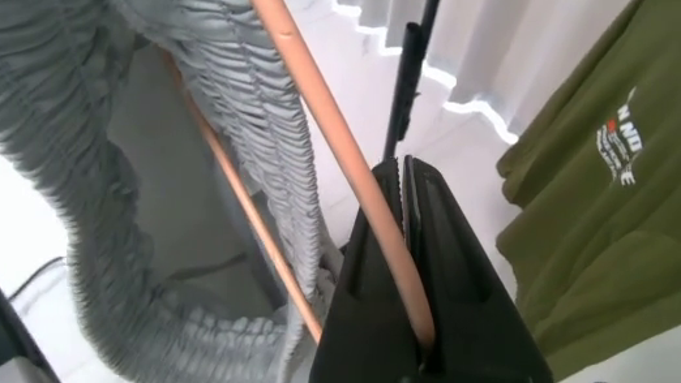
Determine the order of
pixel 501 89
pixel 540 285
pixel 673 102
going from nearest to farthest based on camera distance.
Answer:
pixel 673 102 → pixel 540 285 → pixel 501 89

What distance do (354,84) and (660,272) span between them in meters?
1.393

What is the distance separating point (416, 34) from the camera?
2.221ft

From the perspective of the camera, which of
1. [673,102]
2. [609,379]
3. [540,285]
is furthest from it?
[609,379]

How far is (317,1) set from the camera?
1.915 meters

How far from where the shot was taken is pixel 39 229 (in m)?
1.290

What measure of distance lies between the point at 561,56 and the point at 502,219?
0.536 meters

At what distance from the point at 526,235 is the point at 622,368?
743 millimetres

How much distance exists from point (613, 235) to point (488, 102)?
3.880ft

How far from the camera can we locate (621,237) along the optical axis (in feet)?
1.493

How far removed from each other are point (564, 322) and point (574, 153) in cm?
25.7

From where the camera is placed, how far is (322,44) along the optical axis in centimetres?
176.4

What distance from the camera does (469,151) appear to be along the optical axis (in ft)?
4.933

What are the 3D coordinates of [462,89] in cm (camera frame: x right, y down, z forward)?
(47.0, -39.4, 157.4)

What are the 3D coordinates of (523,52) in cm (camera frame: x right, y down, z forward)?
(59.8, -45.3, 131.8)

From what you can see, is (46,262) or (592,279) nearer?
(592,279)

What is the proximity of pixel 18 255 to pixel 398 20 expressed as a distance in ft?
4.915

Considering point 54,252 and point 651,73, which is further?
point 54,252

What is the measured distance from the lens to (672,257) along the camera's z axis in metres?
0.366

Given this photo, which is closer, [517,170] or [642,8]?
[642,8]

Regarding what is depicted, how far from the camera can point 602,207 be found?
1.651 ft

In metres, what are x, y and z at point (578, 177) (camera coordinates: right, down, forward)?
(0.340, -0.020, 0.577)

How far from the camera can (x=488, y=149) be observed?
1511 mm
